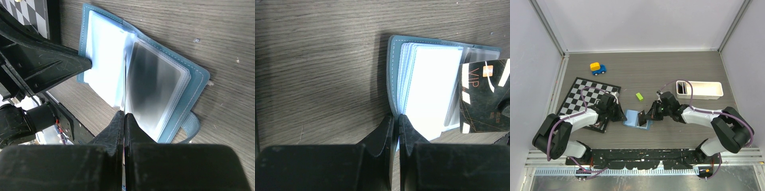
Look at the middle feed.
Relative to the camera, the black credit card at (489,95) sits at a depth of 16.3 centimeters.
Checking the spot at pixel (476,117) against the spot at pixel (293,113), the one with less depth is the spot at pixel (293,113).
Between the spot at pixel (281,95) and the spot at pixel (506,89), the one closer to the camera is the spot at pixel (281,95).
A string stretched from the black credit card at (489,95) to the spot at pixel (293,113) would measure 17.1 centimeters.
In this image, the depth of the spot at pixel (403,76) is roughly 13.2 centimeters.
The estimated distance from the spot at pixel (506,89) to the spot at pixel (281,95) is 19.1 centimeters.
